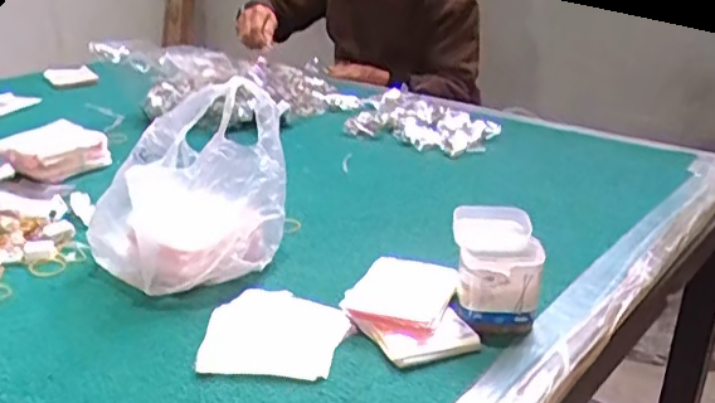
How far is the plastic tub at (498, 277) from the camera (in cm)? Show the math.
Edge pixels: (498, 205), (498, 334)
Physical size ≈ 11.0 cm
Size in the image = 334 - 205 = 129 px
Focal length ≈ 710 px
Distance from the camera = focal length * physical size / size in the image = 710 * 11.0 / 129 = 60.5 cm
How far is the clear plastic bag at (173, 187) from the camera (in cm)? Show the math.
Edge pixels: (188, 95), (188, 290)
Physical size ≈ 17.7 cm
Size in the image = 290 - 95 = 195 px
Distance from the camera = focal length * physical size / size in the image = 710 * 17.7 / 195 = 64.4 cm
